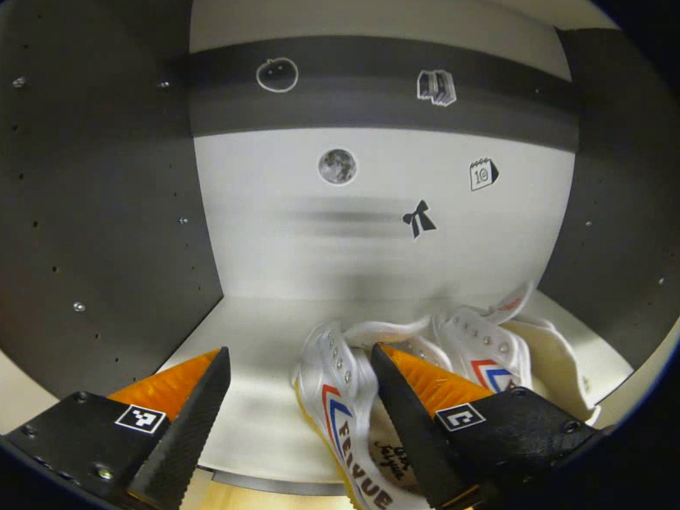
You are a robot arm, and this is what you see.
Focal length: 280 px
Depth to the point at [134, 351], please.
The range from the camera to the point at [134, 351] is 16.2 centimetres.
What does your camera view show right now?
I see my black and orange gripper jaws in front of a grey-and-white compartment holding white sneakers with red and blue stripes, with small stickers on the back panel.
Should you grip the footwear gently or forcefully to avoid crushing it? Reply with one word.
Gently
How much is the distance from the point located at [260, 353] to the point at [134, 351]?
Straight-line distance, the point located at [260, 353] to the point at [134, 351]: 11.6 centimetres.
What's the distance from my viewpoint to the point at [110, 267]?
From the viewpoint of this photo, the point at [110, 267] is 14.2 centimetres away.
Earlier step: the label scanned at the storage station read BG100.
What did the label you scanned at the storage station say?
It read BG100.
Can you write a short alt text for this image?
A two-jawed gripper reaches toward white sneakers in a compartment with stickers on its back wall.
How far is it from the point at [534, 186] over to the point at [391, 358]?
The segment joining the point at [534, 186] and the point at [391, 358] has a length of 30.8 centimetres.
